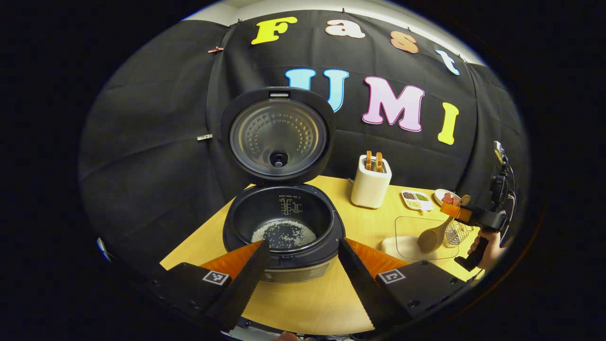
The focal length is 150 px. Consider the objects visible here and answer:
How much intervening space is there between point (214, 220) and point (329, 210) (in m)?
0.41

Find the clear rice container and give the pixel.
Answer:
(416, 231)

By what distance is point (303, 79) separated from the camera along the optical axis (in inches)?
26.18

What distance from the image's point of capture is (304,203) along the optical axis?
38.3 centimetres

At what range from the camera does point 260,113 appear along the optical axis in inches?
10.25

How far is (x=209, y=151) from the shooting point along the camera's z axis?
2.837ft

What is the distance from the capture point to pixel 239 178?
0.98 m

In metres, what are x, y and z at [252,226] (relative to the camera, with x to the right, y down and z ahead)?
(-0.129, 0.150, 0.346)

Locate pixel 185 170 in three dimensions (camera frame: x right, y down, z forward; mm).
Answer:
(-687, -23, 687)

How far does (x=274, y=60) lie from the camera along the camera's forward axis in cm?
63.3

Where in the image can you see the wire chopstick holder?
[457, 231]

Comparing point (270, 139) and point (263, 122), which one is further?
point (270, 139)

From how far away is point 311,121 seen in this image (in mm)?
286

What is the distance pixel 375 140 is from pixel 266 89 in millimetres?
672

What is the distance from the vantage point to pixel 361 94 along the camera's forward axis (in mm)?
639

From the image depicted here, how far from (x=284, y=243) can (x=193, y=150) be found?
81.4 centimetres

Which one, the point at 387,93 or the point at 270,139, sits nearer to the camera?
the point at 270,139

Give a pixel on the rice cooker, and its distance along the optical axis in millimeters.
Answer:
[284, 222], 395 millimeters

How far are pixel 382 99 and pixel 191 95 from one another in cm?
106.5

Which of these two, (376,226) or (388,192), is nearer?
(376,226)
